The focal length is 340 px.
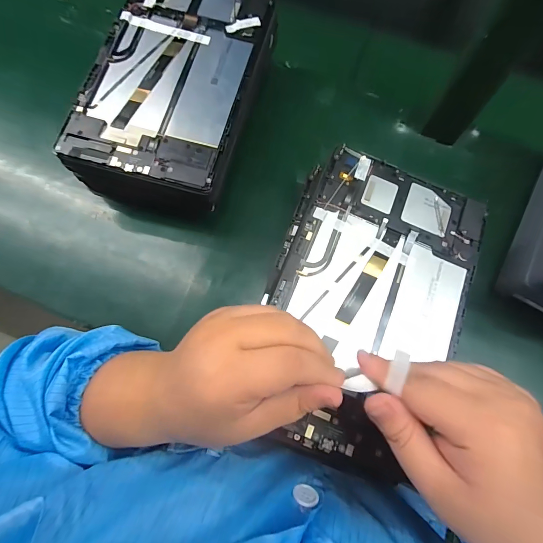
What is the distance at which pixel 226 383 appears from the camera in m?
0.156

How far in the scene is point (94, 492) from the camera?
18.6 centimetres

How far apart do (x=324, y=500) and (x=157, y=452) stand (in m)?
0.127

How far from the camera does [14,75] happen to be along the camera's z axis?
17.22 inches

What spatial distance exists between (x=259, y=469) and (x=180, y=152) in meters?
0.269

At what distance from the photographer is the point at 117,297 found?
1.133ft

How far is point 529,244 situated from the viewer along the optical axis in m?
0.325

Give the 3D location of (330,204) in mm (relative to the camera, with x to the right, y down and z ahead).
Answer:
(50, -56, 284)

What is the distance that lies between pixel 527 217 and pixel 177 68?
0.393m

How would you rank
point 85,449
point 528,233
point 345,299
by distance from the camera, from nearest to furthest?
1. point 85,449
2. point 345,299
3. point 528,233

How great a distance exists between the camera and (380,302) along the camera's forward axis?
0.268m

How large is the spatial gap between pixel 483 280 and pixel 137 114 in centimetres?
38.1

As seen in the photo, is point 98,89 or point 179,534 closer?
point 179,534

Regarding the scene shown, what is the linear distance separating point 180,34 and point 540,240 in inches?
15.86

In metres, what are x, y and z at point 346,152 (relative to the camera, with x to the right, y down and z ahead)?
(0.067, -0.106, 0.298)

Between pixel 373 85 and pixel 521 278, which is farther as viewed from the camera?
pixel 373 85

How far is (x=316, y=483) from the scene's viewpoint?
0.267 metres

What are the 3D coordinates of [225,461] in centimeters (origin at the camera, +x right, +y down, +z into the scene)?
(-3.2, 13.3, 23.5)

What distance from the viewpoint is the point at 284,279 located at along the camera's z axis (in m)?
0.264

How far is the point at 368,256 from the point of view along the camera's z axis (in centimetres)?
27.8

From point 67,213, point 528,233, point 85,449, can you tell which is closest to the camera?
point 85,449

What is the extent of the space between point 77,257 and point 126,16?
0.251 metres

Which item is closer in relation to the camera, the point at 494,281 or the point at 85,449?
the point at 85,449
